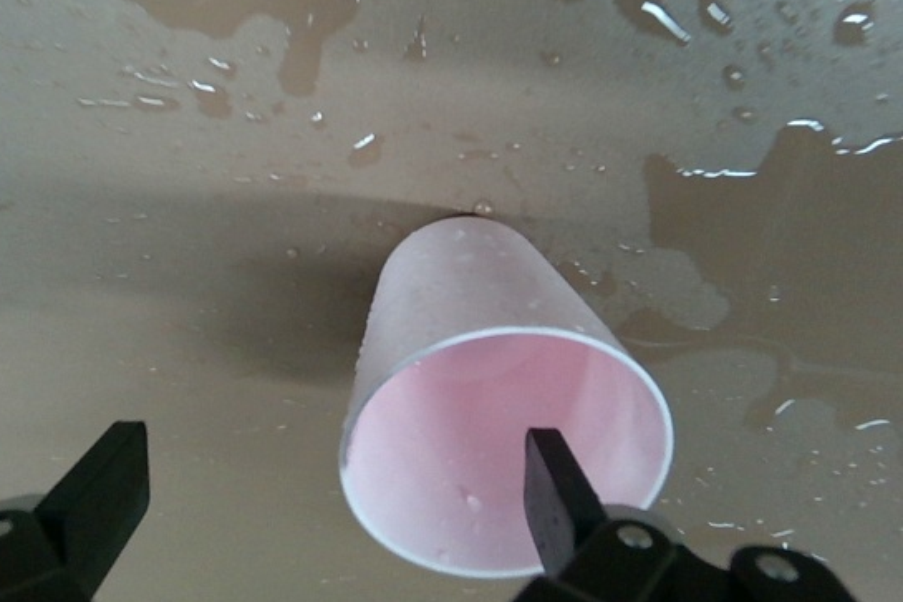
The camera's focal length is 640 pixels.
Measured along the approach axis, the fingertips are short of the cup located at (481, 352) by 0.06 metres.
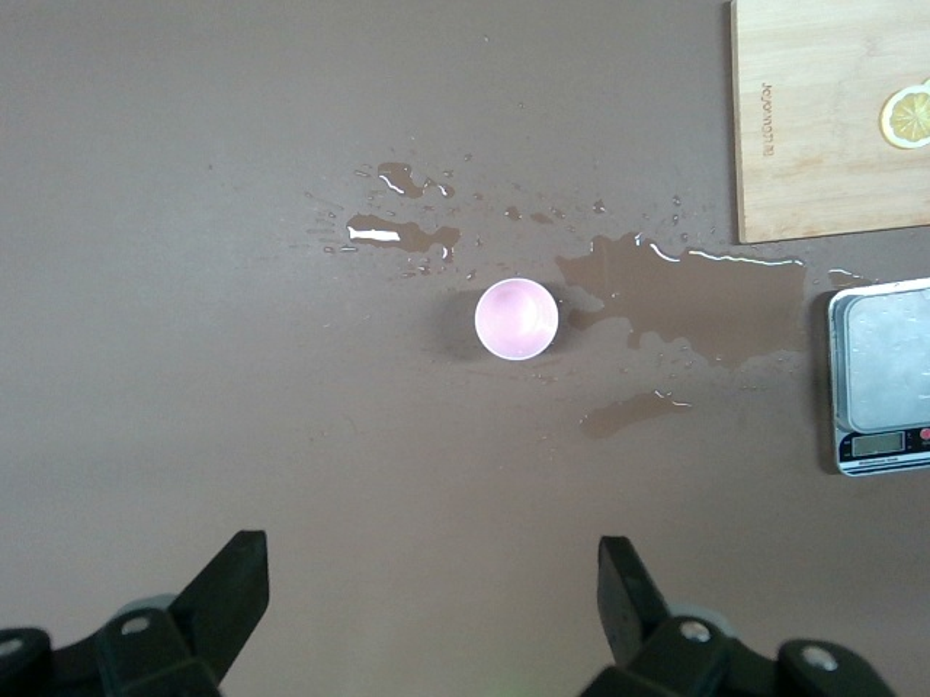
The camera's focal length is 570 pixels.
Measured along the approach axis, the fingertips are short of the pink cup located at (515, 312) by 0.38 metres.
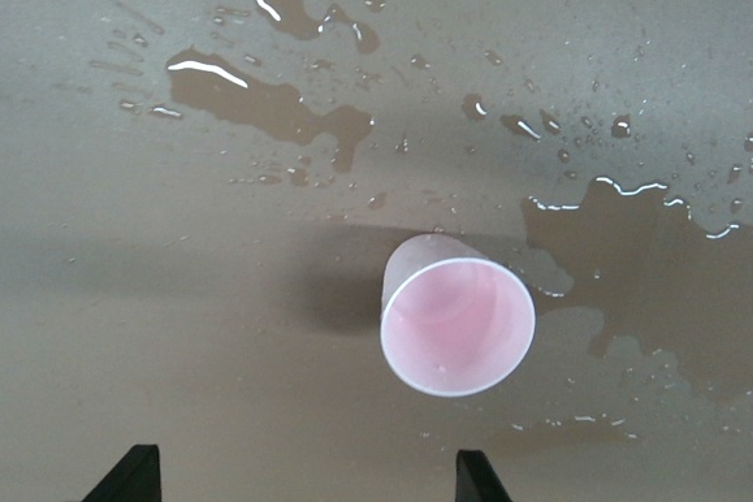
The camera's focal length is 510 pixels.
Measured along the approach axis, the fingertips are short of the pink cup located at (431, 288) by 0.17 metres.
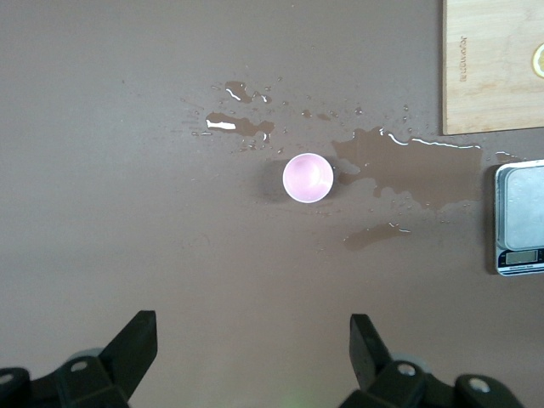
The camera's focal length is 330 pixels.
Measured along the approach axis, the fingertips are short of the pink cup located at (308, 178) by 0.38 metres.
